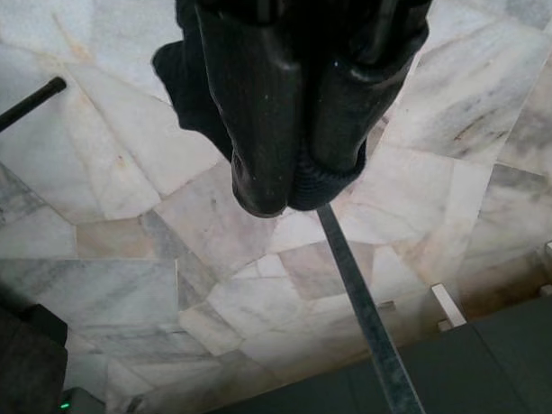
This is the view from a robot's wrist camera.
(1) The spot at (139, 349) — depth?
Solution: 45.9 inches.
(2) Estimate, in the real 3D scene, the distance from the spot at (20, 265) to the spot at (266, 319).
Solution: Somewhere around 27.7 inches.
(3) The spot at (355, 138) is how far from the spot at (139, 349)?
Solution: I'd say 50.7 inches.
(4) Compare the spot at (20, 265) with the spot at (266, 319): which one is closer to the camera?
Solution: I'd say the spot at (20, 265).
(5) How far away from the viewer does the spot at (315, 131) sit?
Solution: That's 2.5 inches.
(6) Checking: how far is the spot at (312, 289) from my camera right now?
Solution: Maybe 43.9 inches.
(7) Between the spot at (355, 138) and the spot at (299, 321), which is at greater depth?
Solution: It would be the spot at (299, 321).
